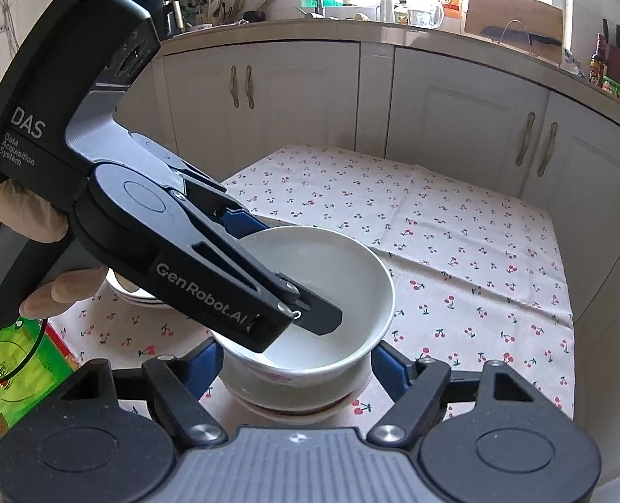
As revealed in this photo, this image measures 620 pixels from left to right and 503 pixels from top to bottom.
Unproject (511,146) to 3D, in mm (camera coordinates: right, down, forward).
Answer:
(480, -257, 601)

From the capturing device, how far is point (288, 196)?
1.547 feet

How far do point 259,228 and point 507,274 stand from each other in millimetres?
316

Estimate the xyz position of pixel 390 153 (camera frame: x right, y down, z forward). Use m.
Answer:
(0.211, -0.258, 0.777)

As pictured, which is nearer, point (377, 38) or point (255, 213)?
point (255, 213)

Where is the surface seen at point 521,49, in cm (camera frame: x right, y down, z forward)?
(68.7, -66.7, 67.4)

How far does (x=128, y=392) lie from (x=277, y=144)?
925 millimetres

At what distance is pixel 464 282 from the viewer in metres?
0.32

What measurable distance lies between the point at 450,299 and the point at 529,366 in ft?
0.37

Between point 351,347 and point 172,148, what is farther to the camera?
point 172,148

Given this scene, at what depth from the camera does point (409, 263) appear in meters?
0.34

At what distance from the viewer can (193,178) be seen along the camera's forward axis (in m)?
0.18

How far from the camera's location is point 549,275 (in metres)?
0.33

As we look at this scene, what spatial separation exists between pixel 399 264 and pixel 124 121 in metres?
1.44

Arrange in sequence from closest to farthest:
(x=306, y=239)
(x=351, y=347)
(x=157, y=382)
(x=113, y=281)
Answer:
(x=157, y=382)
(x=351, y=347)
(x=306, y=239)
(x=113, y=281)

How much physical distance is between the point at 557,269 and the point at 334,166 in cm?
41.3

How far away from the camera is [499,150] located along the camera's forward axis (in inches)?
24.53

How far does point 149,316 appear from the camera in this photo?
0.29 meters

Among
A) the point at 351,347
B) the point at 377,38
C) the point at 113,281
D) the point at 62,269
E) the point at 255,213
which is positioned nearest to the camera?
the point at 62,269

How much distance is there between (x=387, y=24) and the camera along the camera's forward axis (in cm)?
53.5

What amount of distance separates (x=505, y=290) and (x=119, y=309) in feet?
1.44

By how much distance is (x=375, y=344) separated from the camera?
126mm

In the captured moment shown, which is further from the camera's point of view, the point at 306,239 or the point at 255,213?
the point at 255,213
